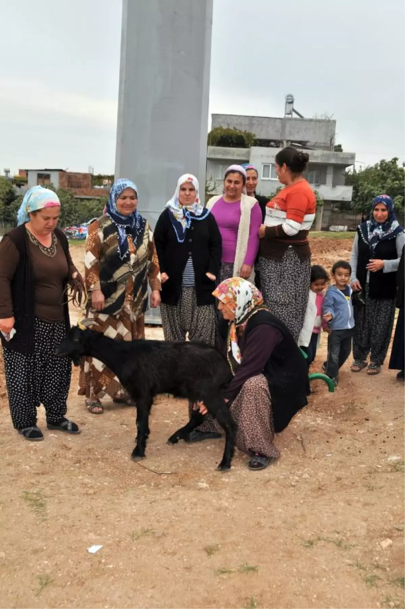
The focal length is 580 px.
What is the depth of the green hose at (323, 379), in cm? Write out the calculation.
Endpoints: (309, 374), (335, 387)
True size: about 26.2 cm
Apparent size = sqrt((335 - 309)^2 + (387 - 374)^2) = 29 px
Distance = focal length * true size / apparent size = 580 * 26.2 / 29 = 524.0 cm
